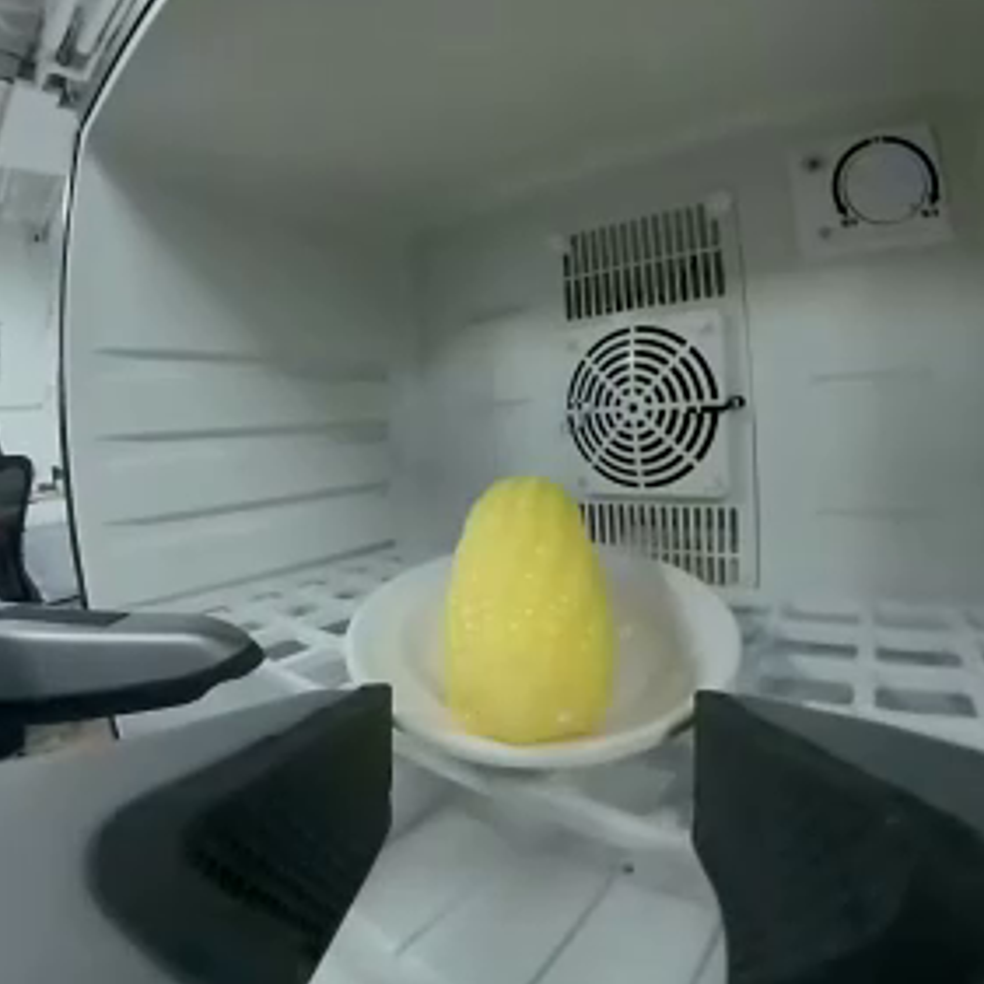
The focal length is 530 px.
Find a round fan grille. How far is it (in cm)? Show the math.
Location: (646, 404)
Edges: (646, 327), (646, 488)
Span in the image = 488 - 327 = 161 px
Actual span ≈ 8.0 cm
Depth = focal length · actual span / span in the image = 530 · 8.0 / 161 = 26.3 cm
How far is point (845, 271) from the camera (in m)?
0.206
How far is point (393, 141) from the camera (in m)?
0.236
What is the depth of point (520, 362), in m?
0.304
